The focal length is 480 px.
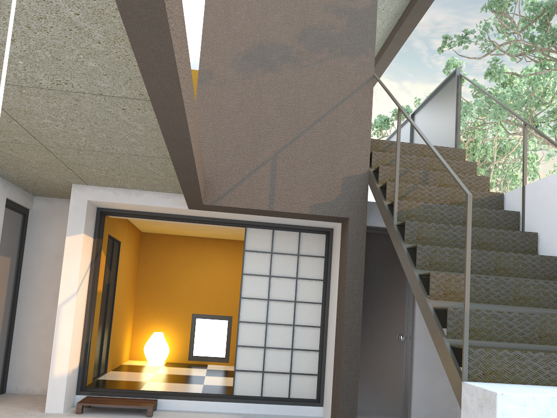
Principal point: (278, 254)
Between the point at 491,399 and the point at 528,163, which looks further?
the point at 528,163

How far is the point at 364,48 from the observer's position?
489cm

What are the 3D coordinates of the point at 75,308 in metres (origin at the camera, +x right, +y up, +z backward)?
(-1.95, -0.52, -4.63)

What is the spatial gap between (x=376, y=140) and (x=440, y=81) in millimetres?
14026

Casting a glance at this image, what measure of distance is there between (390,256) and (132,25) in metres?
3.97

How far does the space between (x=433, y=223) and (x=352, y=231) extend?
1036 millimetres

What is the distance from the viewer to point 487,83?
16.9 m

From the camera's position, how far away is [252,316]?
5.25 meters

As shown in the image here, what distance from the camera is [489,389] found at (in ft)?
7.78

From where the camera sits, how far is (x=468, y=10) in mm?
17382

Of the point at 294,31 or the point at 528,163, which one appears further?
the point at 528,163

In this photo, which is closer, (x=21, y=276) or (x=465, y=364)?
(x=465, y=364)

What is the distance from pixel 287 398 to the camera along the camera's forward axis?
5.19 meters

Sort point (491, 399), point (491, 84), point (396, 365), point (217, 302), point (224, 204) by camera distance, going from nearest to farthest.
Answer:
point (491, 399) → point (224, 204) → point (396, 365) → point (217, 302) → point (491, 84)

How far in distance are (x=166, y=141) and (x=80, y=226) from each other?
7.53 feet

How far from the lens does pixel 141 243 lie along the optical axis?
7840 mm

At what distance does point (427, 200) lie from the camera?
4.30m

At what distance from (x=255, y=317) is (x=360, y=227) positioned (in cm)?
153

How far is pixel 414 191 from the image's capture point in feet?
14.1

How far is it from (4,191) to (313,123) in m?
3.11

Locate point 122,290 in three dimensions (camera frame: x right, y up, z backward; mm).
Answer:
(-2174, -499, -6676)

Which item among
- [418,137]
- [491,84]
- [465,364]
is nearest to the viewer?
[465,364]

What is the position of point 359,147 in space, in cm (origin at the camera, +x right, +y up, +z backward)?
(80, 106, -477)
